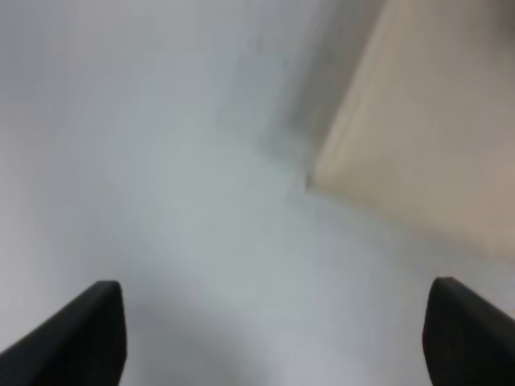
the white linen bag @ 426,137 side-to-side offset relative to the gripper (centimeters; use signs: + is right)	11
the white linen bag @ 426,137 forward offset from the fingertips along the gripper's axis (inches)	9
